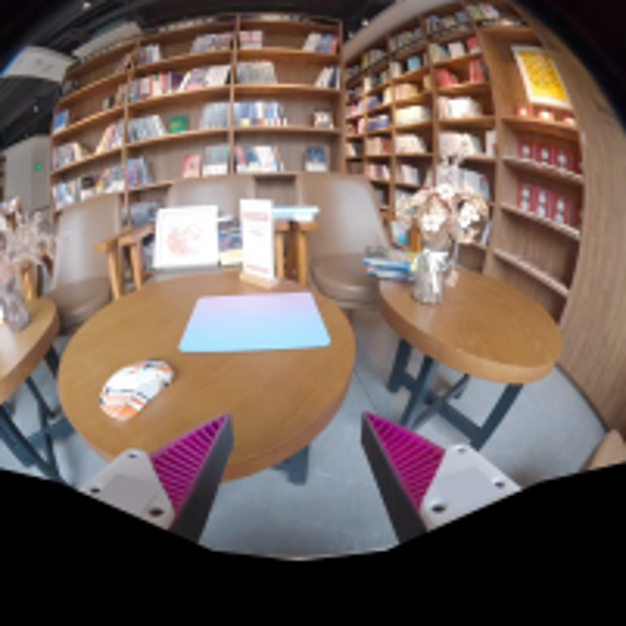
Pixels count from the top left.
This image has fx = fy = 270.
**So how far is the pale blue rectangular mat seen at (256, 322) from the spot at (459, 275)?**
70.6 centimeters

**How far does the spot at (309, 88) sit from the spot at (344, 194)?**
113.5 centimeters

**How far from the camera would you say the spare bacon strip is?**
not in view

**i need the depth for the round wooden table seen at (263, 387)**
36.6 centimeters

